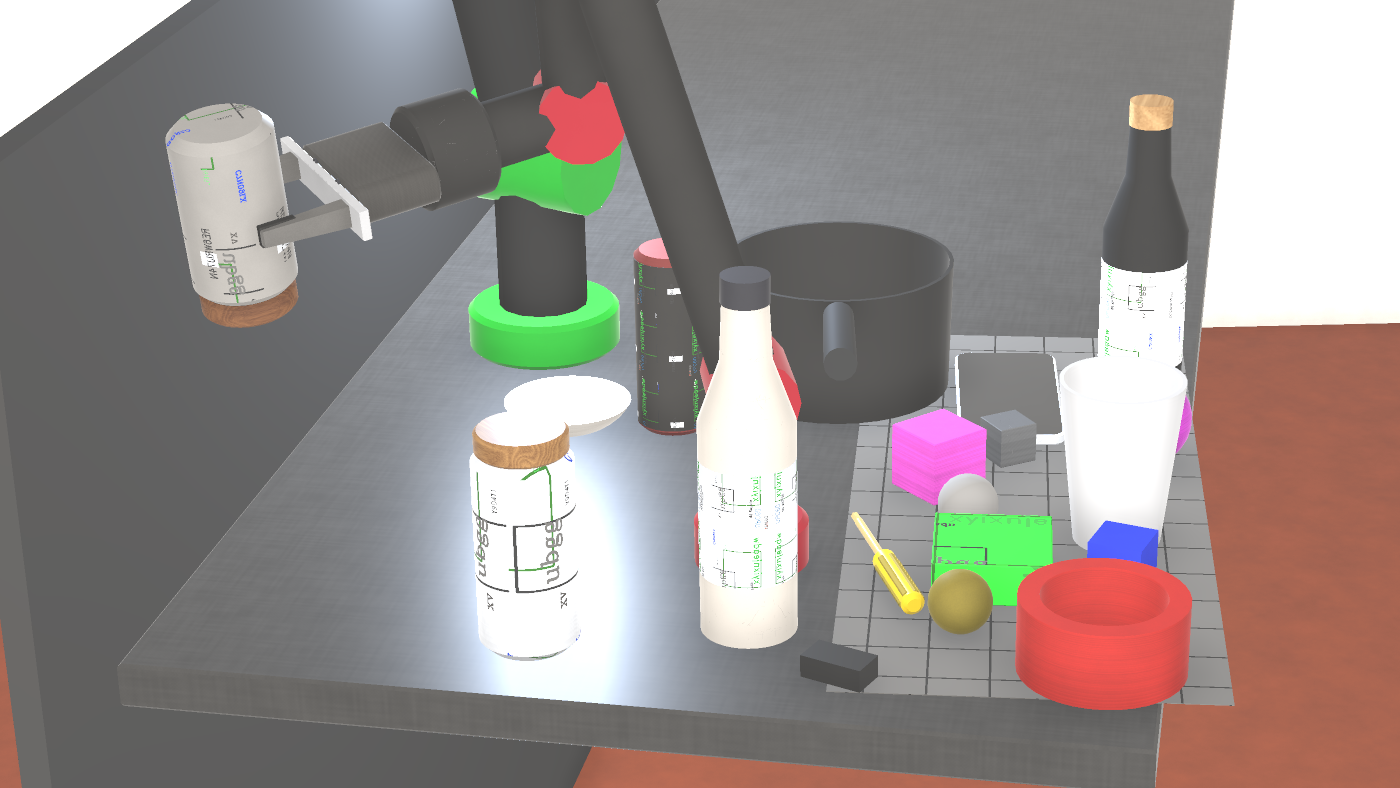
the ball located at [960, 601] vs the bowl located at [573, 401] farther:
The bowl.
camera range to the surface at [738, 429]:
166cm.
camera-nearest of the cube located at [935, 452] and the surface at [908, 747]:
The surface at [908, 747].
camera depth of the phone located at [1011, 390]:
205cm.
